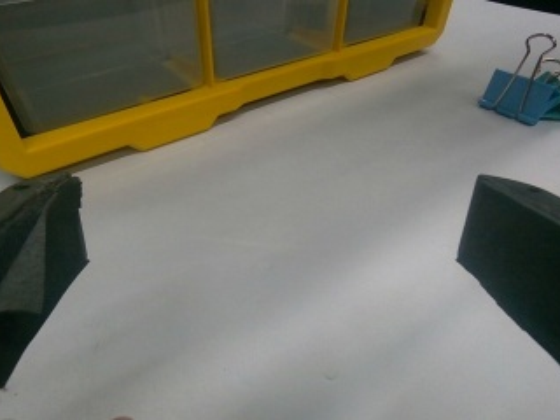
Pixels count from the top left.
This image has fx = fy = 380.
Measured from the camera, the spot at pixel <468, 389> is 5.3 inches away.
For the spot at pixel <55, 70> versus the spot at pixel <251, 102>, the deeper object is the spot at pixel <251, 102>.
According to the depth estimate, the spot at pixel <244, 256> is 7.0 inches from the camera.
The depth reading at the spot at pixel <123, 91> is 8.7 inches.
